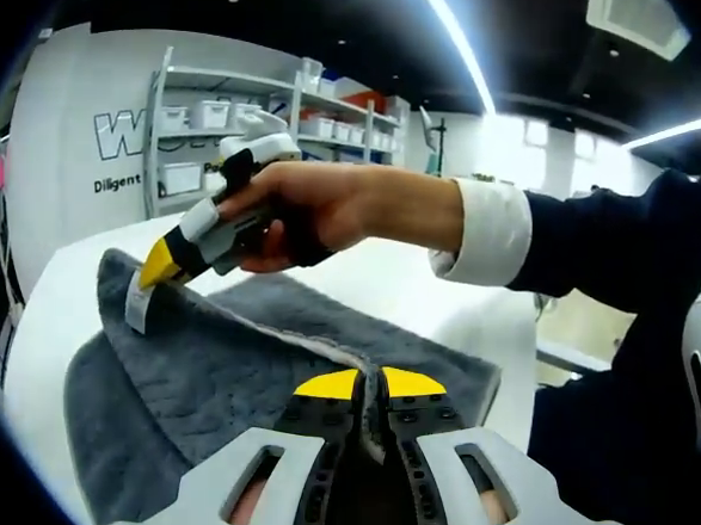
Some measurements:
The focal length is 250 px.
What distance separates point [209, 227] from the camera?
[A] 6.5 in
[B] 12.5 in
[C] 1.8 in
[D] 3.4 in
A

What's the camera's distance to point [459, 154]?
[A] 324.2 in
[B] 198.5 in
B

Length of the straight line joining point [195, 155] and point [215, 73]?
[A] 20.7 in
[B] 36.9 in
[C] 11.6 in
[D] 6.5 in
B

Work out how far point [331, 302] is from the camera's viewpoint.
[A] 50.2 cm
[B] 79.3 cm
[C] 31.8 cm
C

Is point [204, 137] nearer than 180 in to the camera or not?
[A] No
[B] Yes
B

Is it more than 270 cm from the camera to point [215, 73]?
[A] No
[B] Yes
A

